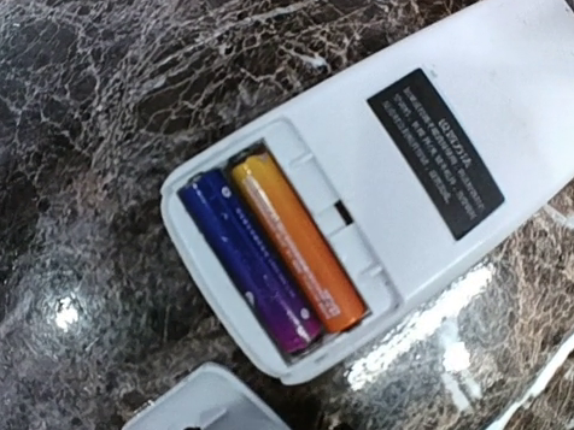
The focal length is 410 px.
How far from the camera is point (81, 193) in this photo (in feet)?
0.32

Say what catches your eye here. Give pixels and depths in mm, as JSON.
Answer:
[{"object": "loose white battery cover", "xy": [220, 429], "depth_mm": 94}, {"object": "dark blue-purple battery", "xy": [250, 259], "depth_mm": 86}, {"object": "remote control", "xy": [484, 89], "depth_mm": 90}, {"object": "orange battery", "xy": [299, 241], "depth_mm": 87}]

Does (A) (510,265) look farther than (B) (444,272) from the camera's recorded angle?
Yes

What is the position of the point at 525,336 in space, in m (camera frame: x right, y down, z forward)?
(0.071, 0.035, 0.106)

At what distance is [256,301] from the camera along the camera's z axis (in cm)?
8.6

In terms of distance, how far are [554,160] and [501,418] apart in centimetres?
7.6

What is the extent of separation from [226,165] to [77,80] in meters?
0.05

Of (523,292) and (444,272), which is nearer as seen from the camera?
(444,272)

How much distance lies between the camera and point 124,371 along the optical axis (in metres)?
0.10

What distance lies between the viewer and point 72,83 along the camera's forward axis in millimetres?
98

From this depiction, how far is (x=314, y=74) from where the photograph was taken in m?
0.10

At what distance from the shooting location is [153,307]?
0.317 ft

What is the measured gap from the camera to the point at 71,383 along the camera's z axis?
0.304 ft

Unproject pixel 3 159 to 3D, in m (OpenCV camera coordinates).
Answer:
(-0.078, -0.016, 0.095)

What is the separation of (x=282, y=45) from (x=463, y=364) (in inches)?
3.93

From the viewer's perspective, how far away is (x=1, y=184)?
0.09m
